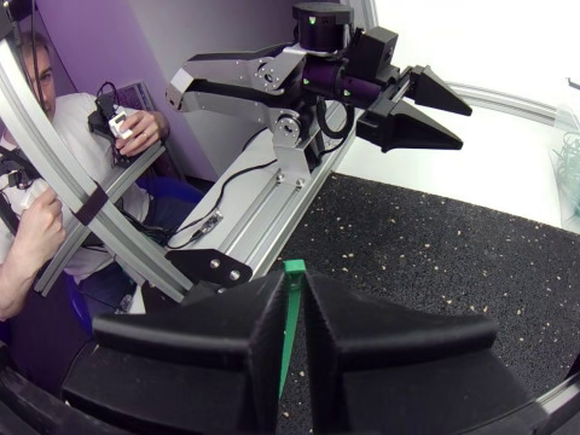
> What depth would a depth sensor at the camera report for pixel (504, 71) in mm?
Roughly 436 millimeters.
> Estimate, in the real 3D scene, the distance from pixel (377, 161) to pixel (468, 300). In mm, please.
Roughly 295 millimeters.
> Is it the case that pixel (103, 42) lies farther from the camera than pixel (377, 161)? Return a boolean.
True
